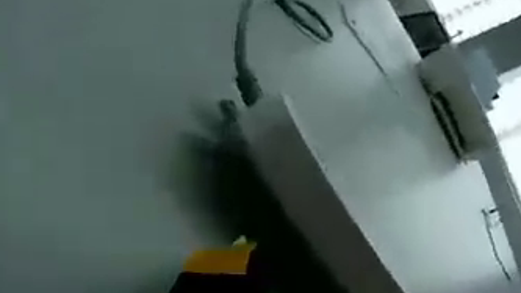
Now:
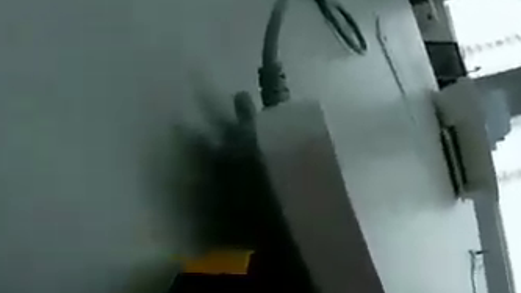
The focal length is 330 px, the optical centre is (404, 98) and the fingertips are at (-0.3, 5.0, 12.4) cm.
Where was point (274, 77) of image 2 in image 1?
[249, 81]
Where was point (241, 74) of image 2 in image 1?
[221, 81]
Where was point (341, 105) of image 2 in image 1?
[322, 93]
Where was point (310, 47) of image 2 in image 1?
[279, 47]
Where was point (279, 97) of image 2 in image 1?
[256, 98]
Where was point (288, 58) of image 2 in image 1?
[259, 62]
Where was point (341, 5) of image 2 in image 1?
[302, 0]
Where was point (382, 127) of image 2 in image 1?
[367, 107]
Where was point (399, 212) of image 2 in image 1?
[399, 186]
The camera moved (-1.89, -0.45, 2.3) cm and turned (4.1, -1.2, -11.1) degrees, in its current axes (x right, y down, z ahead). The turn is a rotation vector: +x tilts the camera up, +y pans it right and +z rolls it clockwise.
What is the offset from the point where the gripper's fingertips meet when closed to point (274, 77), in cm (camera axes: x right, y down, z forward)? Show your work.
Match in image 1: (249, 81)
Lens distortion: too large to triangulate
Depth by eye ≈ 13.0 cm
Right of the camera ≈ -5.4 cm
Down from the camera ≈ -0.9 cm
From the fingertips = (right, down, depth) - fingertips = (-5.4, -0.9, 13.0) - (-0.3, 5.0, 12.4) = (-5.1, -5.9, 0.6) cm
Between the fingers? no
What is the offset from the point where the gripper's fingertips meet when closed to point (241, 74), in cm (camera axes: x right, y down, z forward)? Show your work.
Match in image 1: (221, 81)
Lens distortion: too large to triangulate
Depth by eye ≈ 14.8 cm
Right of the camera ≈ -8.0 cm
Down from the camera ≈ -1.2 cm
From the fingertips = (right, down, depth) - fingertips = (-8.0, -1.2, 14.8) - (-0.3, 5.0, 12.4) = (-7.7, -6.2, 2.4) cm
Between the fingers? no
